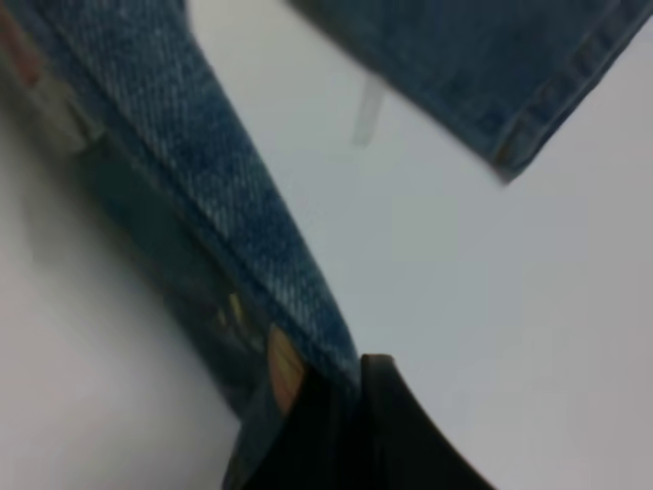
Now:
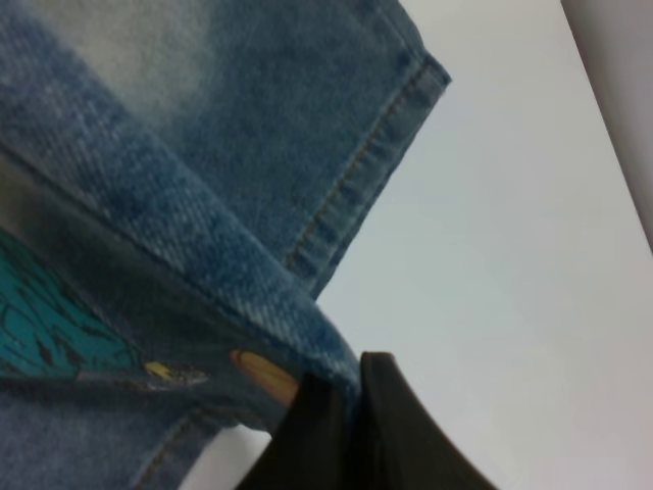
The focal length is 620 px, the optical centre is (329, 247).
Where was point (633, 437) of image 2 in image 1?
out of view
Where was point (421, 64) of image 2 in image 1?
out of view
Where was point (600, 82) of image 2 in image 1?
out of view
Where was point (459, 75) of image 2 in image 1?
out of view
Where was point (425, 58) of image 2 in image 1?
out of view
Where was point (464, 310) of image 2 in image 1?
out of view
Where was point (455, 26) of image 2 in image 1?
out of view
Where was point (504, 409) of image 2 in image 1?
out of view
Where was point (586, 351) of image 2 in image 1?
out of view
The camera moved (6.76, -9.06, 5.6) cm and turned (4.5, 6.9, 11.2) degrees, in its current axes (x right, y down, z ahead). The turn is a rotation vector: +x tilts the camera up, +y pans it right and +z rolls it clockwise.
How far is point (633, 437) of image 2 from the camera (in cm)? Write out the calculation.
Same point in image 1: out of view, so can't triangulate
Depth by eye ≈ 44.0 cm
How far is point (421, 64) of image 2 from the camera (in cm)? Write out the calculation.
Same point in image 1: out of view, so can't triangulate
Depth by eye ≈ 29.2 cm
